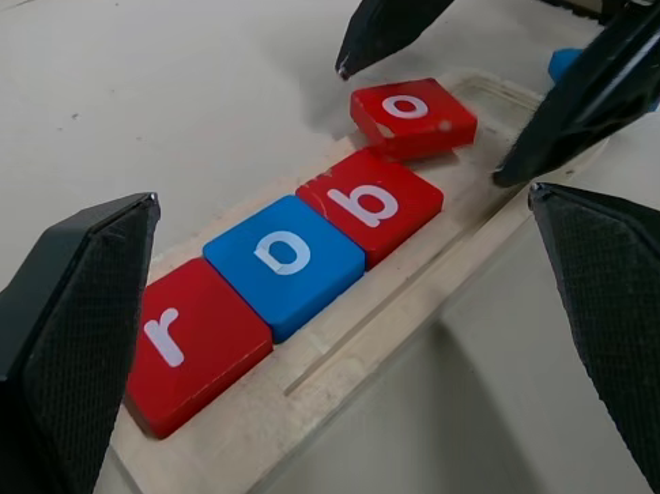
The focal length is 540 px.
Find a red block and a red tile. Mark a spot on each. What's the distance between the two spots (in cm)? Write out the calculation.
Red block: pixel (373, 198), depth ≈ 15.1 cm
Red tile: pixel (410, 119), depth ≈ 16.5 cm
Gap across the image ≈ 2.7 cm
Depth gap = 16.5 - 15.1 = 1.4 cm
Total distance = √(gap across the image² + depth gap²) = √(2.7² + 1.4²) = 3.0 cm
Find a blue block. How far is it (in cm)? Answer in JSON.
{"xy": [286, 259], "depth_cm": 13.6}
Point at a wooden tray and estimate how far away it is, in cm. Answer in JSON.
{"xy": [232, 445], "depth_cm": 10.8}
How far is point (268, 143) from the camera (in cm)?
18.3
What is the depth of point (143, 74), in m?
0.217
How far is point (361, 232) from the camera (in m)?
0.141
